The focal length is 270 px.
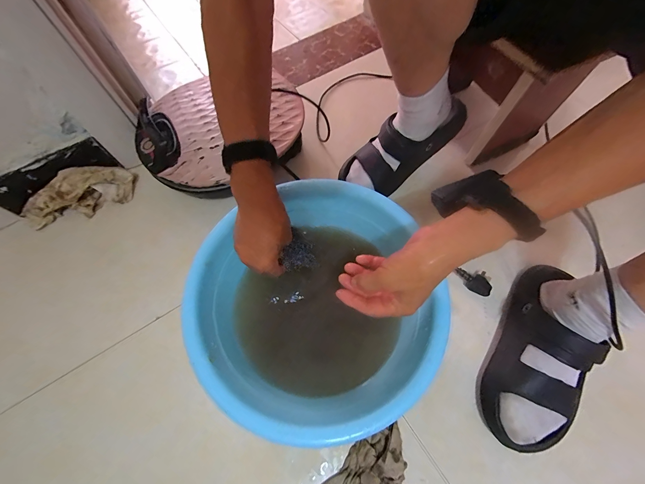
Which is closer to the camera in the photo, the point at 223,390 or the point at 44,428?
the point at 223,390

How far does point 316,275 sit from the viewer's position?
1.539 ft

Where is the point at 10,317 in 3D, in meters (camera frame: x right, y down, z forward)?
(-0.526, 0.128, 0.464)

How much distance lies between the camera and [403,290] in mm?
296

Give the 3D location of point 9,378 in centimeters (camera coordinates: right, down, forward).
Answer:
(-48.6, 21.1, 42.7)

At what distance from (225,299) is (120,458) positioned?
0.256 metres

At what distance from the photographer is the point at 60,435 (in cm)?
39.5

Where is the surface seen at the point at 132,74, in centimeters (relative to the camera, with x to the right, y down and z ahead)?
(-42.1, -37.2, 60.9)

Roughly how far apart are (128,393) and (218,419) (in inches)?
5.83

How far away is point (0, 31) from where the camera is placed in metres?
0.341

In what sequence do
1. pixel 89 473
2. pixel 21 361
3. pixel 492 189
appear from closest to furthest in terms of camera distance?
pixel 492 189
pixel 89 473
pixel 21 361

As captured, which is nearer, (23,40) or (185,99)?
(23,40)

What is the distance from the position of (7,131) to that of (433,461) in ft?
2.703

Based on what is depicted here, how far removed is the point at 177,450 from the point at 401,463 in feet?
1.032

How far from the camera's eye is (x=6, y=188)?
1.579 ft

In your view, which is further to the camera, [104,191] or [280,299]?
[104,191]

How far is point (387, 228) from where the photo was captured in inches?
16.55

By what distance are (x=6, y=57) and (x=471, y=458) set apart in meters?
0.856

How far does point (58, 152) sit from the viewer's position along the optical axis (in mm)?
478

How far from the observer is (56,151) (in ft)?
1.564

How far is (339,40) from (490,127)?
0.494 metres

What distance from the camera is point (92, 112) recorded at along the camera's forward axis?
48.9 cm

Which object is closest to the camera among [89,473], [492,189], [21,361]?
[492,189]
